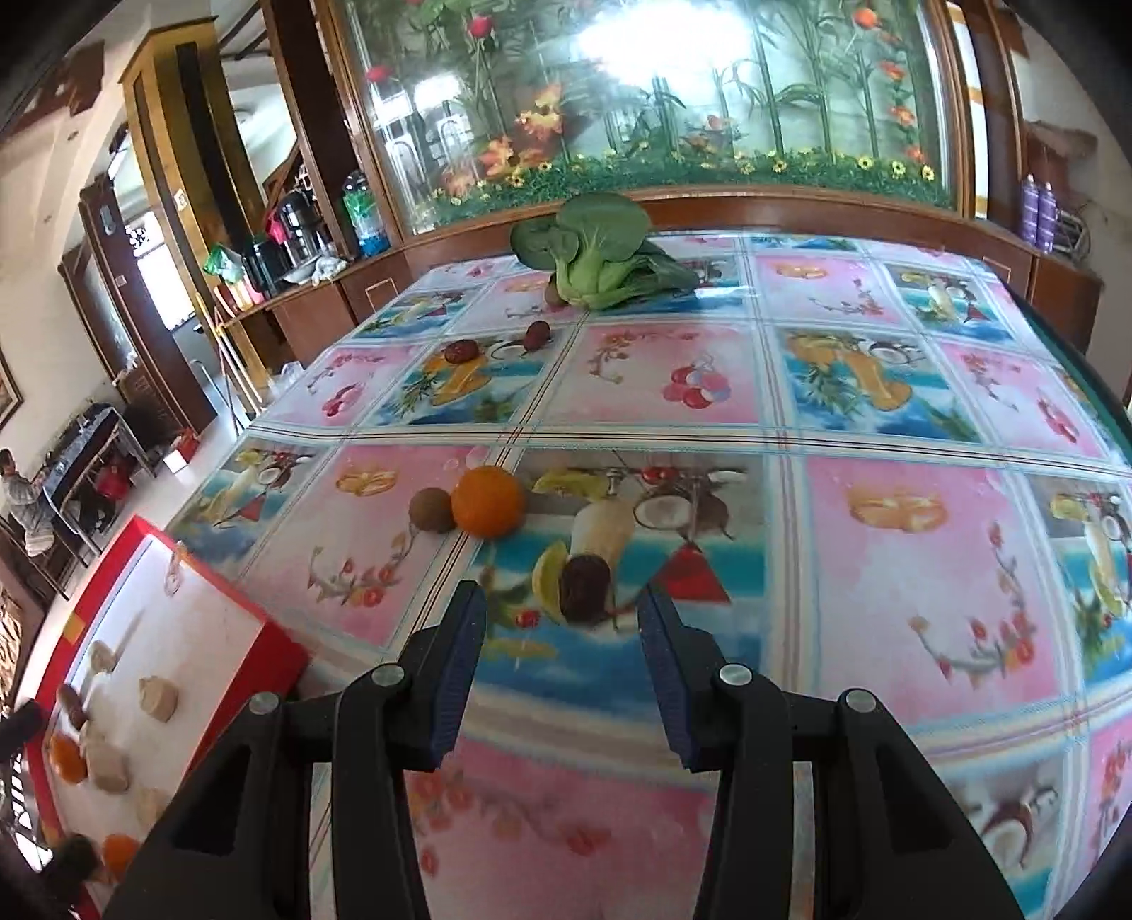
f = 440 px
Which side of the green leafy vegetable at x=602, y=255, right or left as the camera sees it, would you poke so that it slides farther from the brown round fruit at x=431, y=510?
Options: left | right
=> left
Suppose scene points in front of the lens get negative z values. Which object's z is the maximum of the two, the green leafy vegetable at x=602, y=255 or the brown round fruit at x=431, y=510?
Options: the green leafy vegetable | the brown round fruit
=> the brown round fruit
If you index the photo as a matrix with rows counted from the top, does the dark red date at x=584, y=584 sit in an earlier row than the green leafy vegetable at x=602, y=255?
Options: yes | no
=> no
